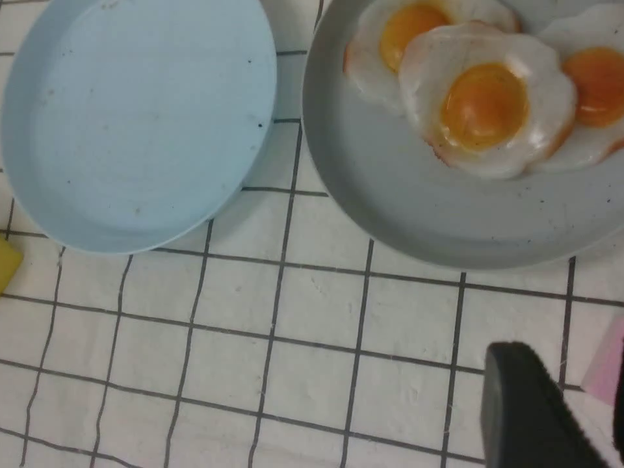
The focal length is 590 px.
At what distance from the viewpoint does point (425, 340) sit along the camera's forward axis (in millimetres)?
285

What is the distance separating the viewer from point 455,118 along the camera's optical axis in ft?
0.922

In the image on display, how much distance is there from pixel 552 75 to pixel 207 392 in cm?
23.5

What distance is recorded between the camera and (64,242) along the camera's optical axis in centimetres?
34.9

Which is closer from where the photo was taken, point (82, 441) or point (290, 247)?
point (290, 247)

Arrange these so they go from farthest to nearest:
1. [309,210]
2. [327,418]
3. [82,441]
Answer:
[82,441] → [309,210] → [327,418]

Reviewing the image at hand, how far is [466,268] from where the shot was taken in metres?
0.268

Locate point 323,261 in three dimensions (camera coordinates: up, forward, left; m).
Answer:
(-0.015, 0.310, -0.006)

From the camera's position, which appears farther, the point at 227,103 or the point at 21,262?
the point at 21,262

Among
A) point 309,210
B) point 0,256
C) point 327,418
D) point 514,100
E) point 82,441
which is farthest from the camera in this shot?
point 0,256

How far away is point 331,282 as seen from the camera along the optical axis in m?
0.307

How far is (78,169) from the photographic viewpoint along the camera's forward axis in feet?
1.232

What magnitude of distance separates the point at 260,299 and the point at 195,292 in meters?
0.040

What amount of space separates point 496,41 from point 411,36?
46mm

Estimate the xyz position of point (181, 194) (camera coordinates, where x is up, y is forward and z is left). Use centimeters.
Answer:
(2.3, 34.7, 7.6)

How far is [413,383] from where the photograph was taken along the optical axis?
0.931ft

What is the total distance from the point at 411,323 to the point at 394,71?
0.130m

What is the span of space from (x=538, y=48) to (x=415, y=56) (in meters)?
0.057

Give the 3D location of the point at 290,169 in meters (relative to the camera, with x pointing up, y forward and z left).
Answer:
(0.035, 0.326, 0.012)

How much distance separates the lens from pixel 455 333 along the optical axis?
28.1 cm

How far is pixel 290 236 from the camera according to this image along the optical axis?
12.57 inches

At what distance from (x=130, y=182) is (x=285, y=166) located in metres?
0.100

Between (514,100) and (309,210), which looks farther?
(309,210)
